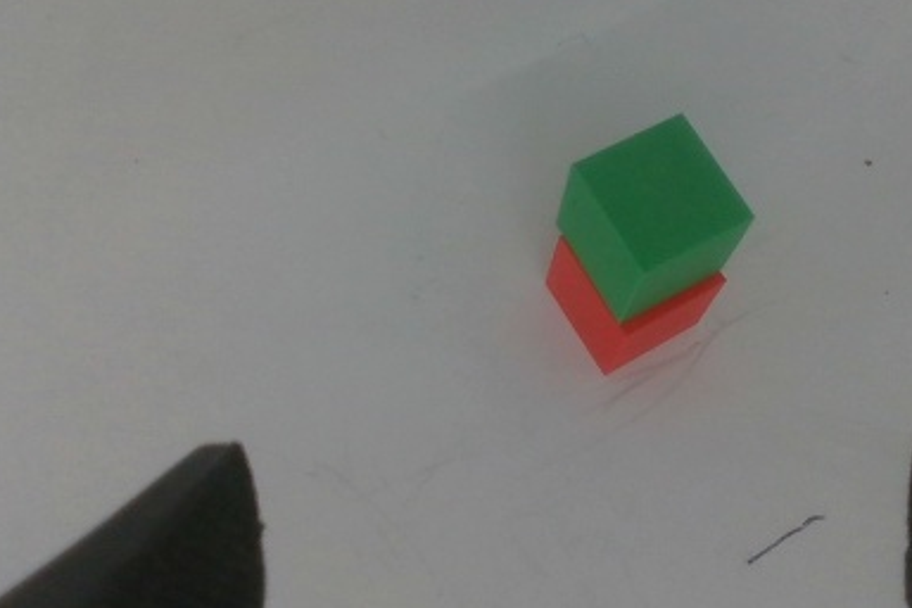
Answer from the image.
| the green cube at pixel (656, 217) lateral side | right |
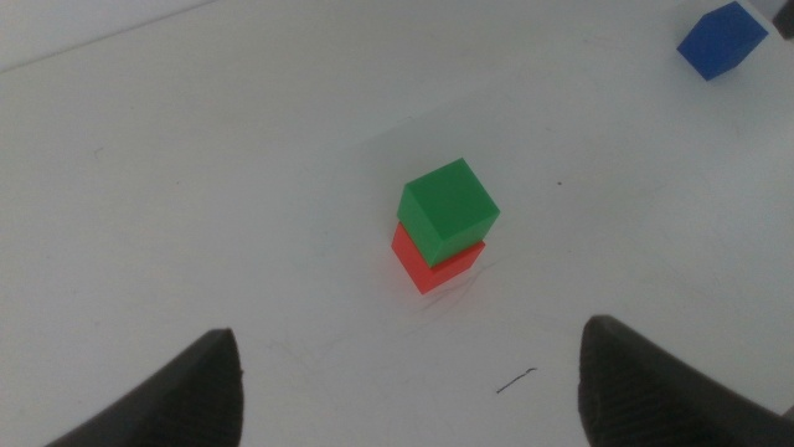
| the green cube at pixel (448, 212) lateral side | right |
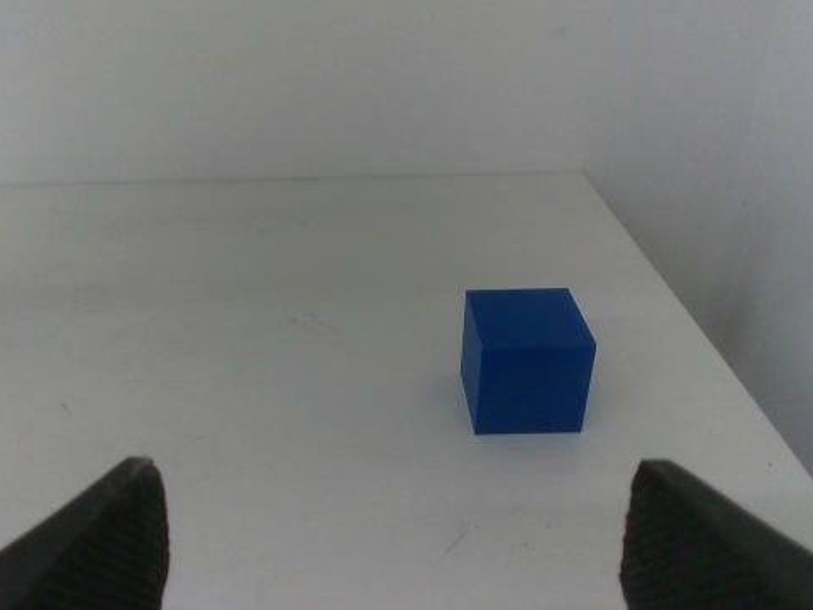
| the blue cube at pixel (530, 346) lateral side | right |
